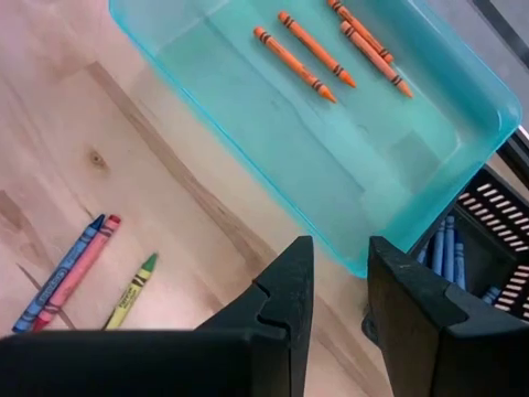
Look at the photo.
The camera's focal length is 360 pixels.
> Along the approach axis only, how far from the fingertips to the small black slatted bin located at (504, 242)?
~0.18 m
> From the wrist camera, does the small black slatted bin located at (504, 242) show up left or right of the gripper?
right
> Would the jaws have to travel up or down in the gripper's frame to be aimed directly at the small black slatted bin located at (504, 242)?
down
